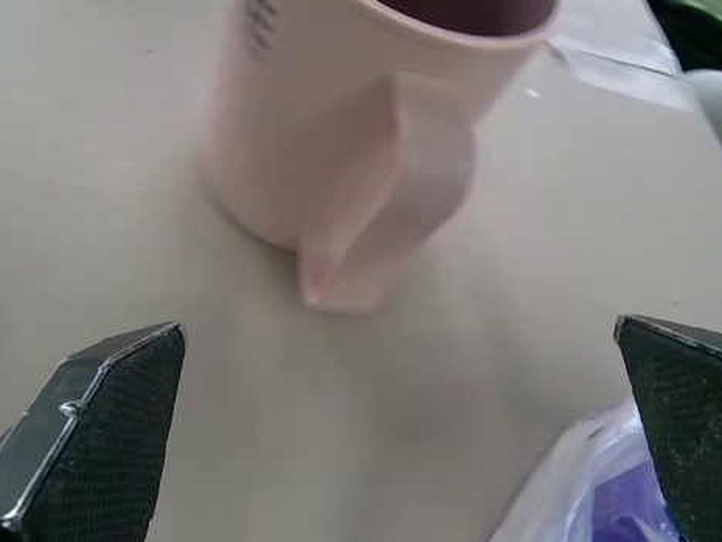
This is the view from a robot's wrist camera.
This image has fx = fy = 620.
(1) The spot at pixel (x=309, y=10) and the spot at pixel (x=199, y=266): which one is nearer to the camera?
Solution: the spot at pixel (x=309, y=10)
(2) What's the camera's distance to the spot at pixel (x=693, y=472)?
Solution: approx. 0.082 m
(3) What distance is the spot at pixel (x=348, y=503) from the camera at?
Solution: approx. 0.177 m
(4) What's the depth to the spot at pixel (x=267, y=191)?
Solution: approx. 0.187 m
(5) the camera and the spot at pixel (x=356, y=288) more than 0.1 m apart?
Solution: yes
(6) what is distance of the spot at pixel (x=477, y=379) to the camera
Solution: approx. 0.214 m
